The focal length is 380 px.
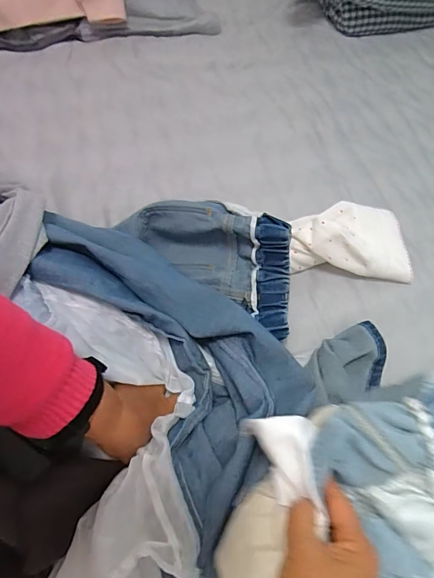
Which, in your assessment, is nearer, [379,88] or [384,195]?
[384,195]

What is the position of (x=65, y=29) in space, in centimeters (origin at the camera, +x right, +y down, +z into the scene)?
(-33.1, -60.1, 86.8)

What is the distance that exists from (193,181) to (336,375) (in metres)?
0.394

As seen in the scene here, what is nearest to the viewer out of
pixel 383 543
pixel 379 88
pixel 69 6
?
pixel 383 543

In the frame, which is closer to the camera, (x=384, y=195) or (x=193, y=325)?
(x=193, y=325)

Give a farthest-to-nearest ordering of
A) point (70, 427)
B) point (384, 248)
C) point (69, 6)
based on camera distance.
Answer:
point (69, 6) → point (384, 248) → point (70, 427)

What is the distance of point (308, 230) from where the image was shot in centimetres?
51.6

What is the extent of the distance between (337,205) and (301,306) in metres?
0.172

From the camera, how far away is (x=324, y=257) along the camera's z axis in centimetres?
51.1

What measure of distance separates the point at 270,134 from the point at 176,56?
0.321m

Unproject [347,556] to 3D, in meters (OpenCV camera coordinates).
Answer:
(0.092, 0.177, 0.267)

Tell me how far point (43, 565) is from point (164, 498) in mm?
122

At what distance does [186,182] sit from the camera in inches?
25.35

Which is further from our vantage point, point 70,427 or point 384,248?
point 384,248

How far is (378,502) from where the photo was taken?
0.325 metres

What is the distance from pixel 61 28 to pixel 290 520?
3.404 feet

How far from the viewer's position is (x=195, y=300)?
1.510ft

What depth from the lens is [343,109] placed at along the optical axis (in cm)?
74.1

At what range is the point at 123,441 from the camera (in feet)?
1.389

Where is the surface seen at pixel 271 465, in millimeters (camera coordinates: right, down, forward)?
(51, 140, 326)

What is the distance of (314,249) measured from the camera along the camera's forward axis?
51.1 centimetres

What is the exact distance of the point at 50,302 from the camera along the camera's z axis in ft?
1.451

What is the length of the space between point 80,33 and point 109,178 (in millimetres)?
469
